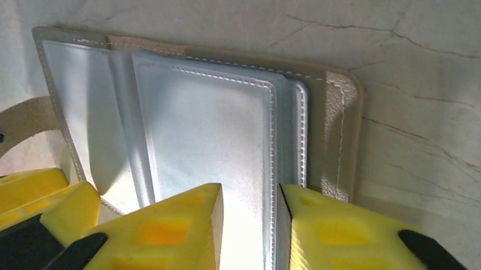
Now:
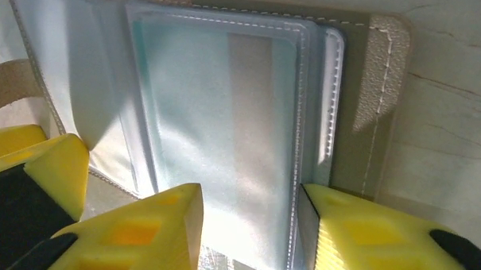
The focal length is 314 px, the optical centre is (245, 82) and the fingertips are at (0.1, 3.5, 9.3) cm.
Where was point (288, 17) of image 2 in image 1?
[262, 70]
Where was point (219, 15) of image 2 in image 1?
[208, 66]
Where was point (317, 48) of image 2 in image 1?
[287, 97]
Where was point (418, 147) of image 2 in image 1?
[381, 184]
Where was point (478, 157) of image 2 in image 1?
[434, 195]
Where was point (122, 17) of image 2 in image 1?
[129, 66]
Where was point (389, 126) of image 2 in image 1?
[349, 165]
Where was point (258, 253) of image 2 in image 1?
out of view
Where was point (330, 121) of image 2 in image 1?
[301, 161]
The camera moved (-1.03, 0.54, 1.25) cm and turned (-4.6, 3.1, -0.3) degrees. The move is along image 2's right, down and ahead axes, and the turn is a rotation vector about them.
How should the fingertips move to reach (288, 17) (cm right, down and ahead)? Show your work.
Same point in image 1: (262, 70)
Lens distortion: small
Corrected for the turn = (262, 70) rotated by (4.6, -3.1, 0.3) degrees = (245, 45)
Shift in x = 245 - 288 = -43 px
Pixels from centre = 245 - 245 = 0 px
Depth = (focal length · move right - pixels from centre · move ahead) / shift = (314 · (-1.03) - 0 · 1.25) / (-43) = (-323.42 - 0) / (-43) = -323.42 / (-43) = 7.5 cm
Right of the camera = (x - centre x) · depth / focal length = (288 - 245) · 7.5 / 314 = 1.0 cm
Down from the camera = (y - centre y) · depth / focal length = (17 - 82) · 7.5 / 314 = -1.6 cm
From the fingertips = (right, down, depth) - fingertips = (1.0, -1.6, 7.5) - (0.1, 3.5, 9.3) = (0.9, -5.1, -1.8) cm
Would the fingertips close on that exact spot? no
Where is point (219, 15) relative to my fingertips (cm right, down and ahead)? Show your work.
Same point in image 1: (208, 66)
Lens distortion: small
Corrected for the turn = (208, 66) rotated by (4.6, -3.1, 0.3) degrees = (190, 40)
Shift in x = 190 - 219 = -29 px
Pixels from centre = 190 - 245 = -55 px
Depth = (focal length · move right - pixels from centre · move ahead) / shift = (314 · (-1.03) - (-55) · 1.25) / (-29) = (-323.42 - (-68.75)) / (-29) = -254.67 / (-29) = 8.8 cm
Right of the camera = (x - centre x) · depth / focal length = (219 - 245) · 8.8 / 314 = -0.7 cm
Down from the camera = (y - centre y) · depth / focal length = (15 - 82) · 8.8 / 314 = -1.9 cm
From the fingertips = (right, down, depth) - fingertips = (-0.7, -1.9, 8.8) - (0.1, 3.5, 9.3) = (-0.8, -5.4, -0.5) cm
Would the fingertips close on that exact spot? no
